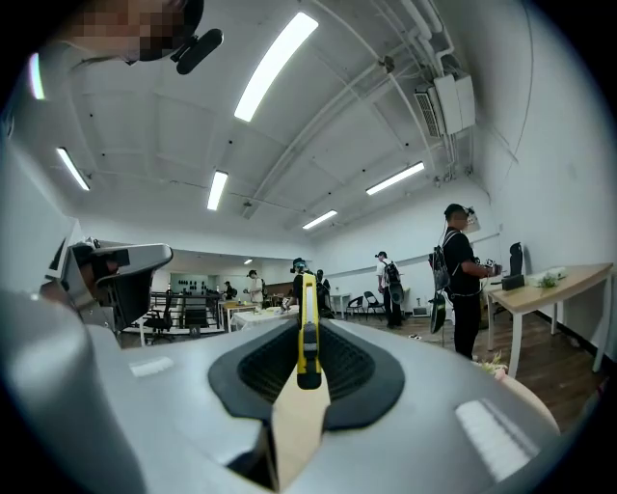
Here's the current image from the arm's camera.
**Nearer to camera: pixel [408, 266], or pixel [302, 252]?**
Pixel [408, 266].

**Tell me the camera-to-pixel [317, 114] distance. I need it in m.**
1.77 m.

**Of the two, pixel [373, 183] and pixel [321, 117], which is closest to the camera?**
Pixel [321, 117].

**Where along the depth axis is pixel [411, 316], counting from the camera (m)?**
3.17 m.

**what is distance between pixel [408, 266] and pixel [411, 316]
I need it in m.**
1.37 m.

